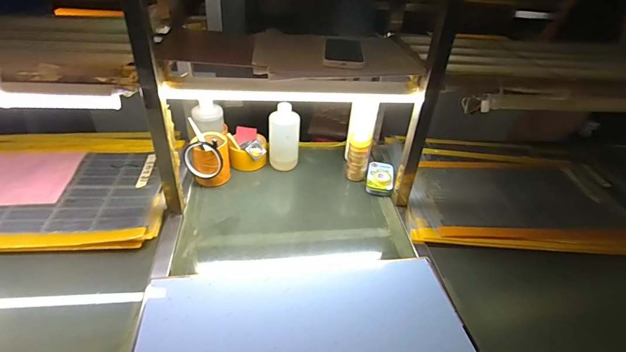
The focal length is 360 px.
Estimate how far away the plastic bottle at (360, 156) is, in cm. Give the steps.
Edges: (361, 131), (355, 181)
Actual size ≈ 12.8 cm
Size in the image = √((361 - 355)² + (181 - 131)²) = 50 px
Distance from the camera = focal length · actual size / size in the image = 360 · 12.8 / 50 = 92.2 cm
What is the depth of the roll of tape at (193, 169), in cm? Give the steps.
Edges: (183, 159), (223, 160)
Actual size ≈ 9.1 cm
Size in the image = √((223 - 183)² + (160 - 159)²) = 40 px
Distance from the camera = focal length · actual size / size in the image = 360 · 9.1 / 40 = 81.9 cm
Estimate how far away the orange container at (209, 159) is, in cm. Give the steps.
Edges: (209, 132), (209, 187)
Actual size ≈ 13.4 cm
Size in the image = 187 - 132 = 55 px
Distance from the camera = focal length · actual size / size in the image = 360 · 13.4 / 55 = 87.7 cm
